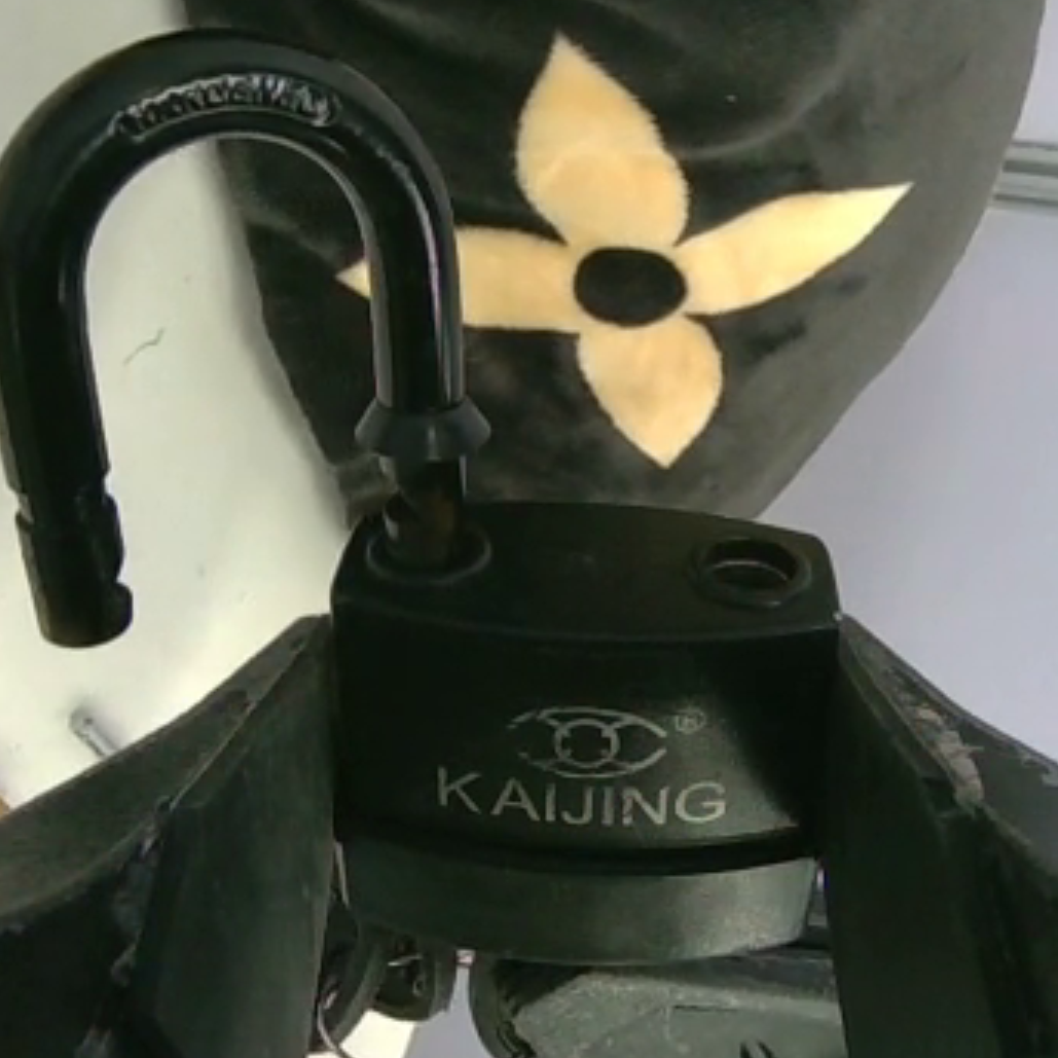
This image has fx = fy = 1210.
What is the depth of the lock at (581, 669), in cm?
13.5
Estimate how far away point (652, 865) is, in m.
0.129
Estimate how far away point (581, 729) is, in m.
0.124
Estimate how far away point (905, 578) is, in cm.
70.8
